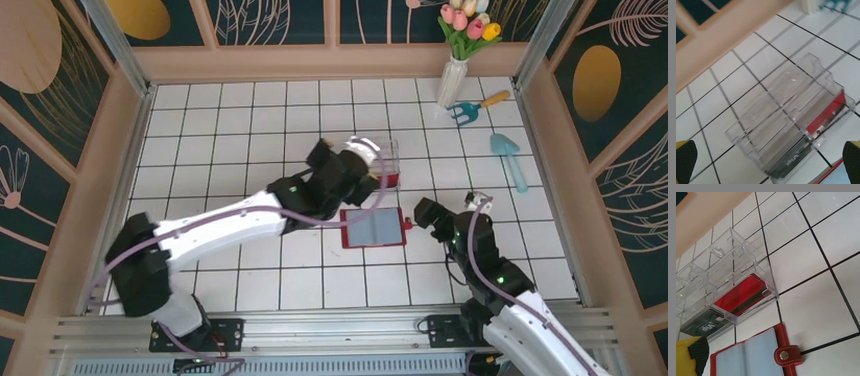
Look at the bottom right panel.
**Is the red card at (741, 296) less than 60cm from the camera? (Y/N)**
Y.

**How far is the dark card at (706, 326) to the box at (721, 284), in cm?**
12.0cm.

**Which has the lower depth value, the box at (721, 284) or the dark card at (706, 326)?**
The dark card.

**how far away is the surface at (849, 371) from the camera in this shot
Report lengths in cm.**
16.3cm.

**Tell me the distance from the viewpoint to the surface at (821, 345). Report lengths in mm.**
193mm.

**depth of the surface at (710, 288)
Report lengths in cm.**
41.8cm.

